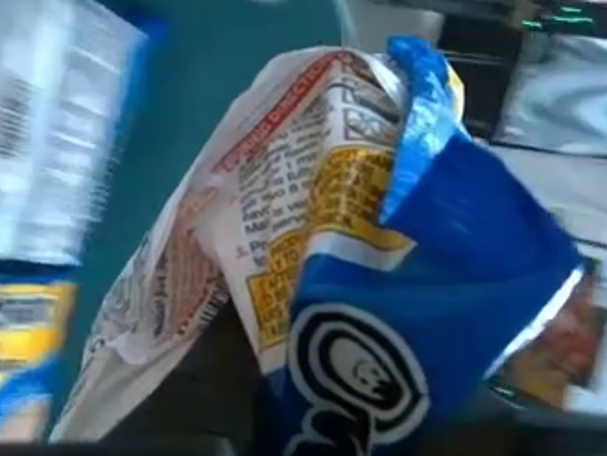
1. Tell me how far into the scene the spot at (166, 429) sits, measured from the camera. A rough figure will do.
0.06 m
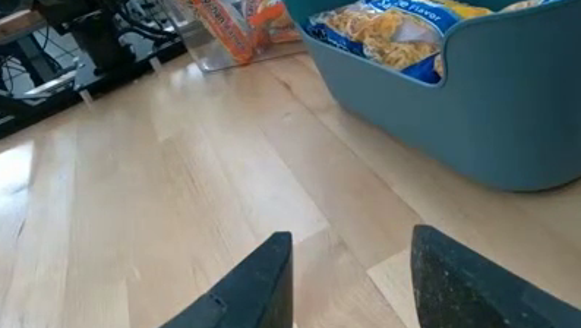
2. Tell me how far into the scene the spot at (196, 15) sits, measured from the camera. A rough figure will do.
0.57 m
